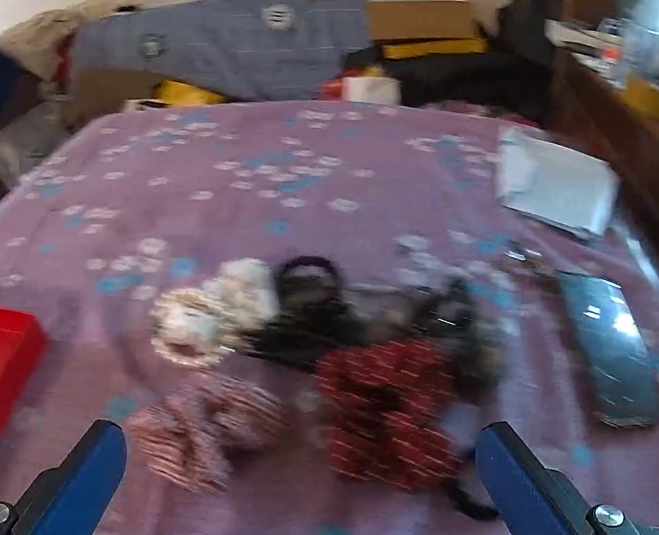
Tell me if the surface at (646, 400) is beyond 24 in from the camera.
no
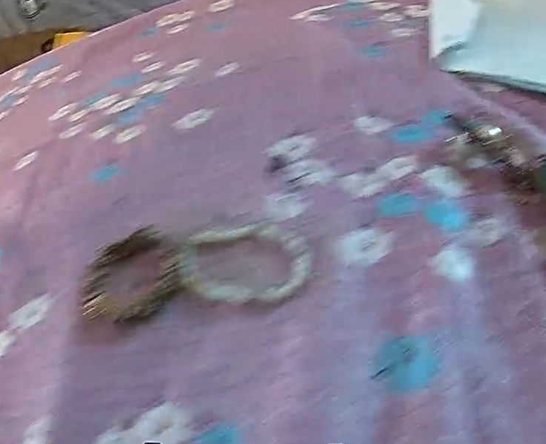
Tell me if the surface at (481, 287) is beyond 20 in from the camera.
no
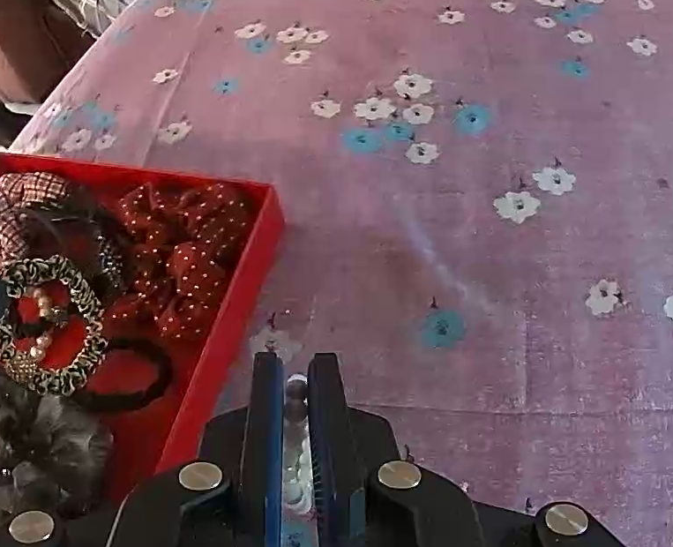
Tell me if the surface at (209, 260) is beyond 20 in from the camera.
no
